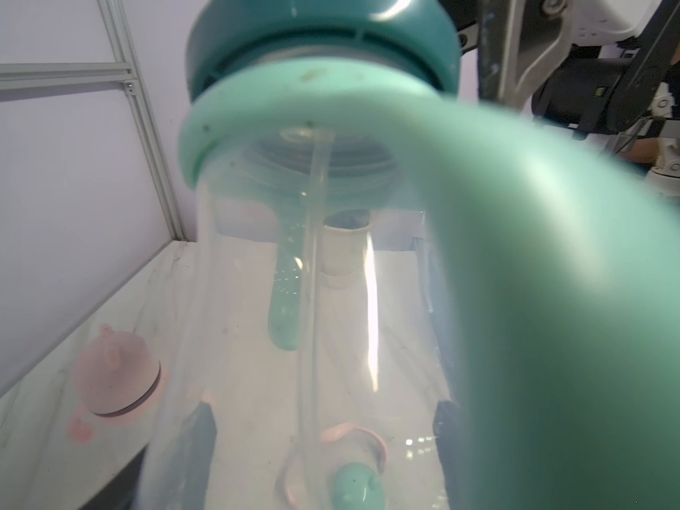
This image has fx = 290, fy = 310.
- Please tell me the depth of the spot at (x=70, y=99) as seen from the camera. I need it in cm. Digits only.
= 51.0
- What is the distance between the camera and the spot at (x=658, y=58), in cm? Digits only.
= 27.3
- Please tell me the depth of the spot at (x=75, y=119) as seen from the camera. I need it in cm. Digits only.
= 52.0
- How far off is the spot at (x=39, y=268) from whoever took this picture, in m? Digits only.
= 0.478
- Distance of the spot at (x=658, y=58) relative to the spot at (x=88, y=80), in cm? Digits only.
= 81.9
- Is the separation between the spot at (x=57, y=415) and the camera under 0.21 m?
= No.
